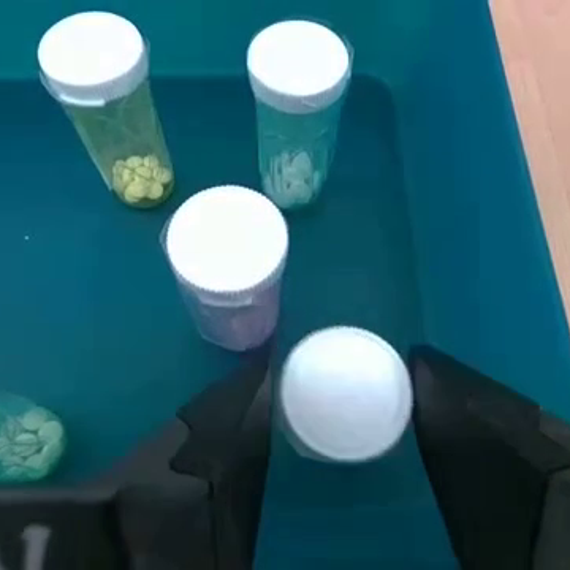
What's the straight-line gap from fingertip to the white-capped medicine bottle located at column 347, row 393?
About 9 mm.
